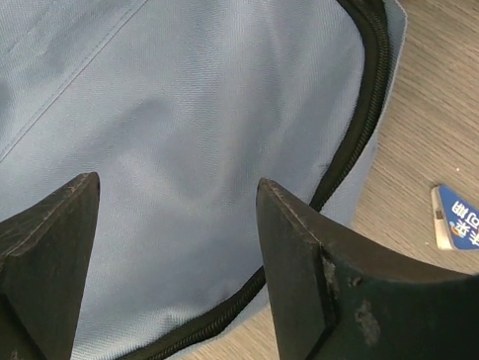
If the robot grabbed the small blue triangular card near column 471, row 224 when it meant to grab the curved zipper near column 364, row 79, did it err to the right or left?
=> right
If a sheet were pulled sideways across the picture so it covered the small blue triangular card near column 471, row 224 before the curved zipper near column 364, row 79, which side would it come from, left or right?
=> right
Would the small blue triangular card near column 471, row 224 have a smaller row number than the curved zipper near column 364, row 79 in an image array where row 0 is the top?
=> no
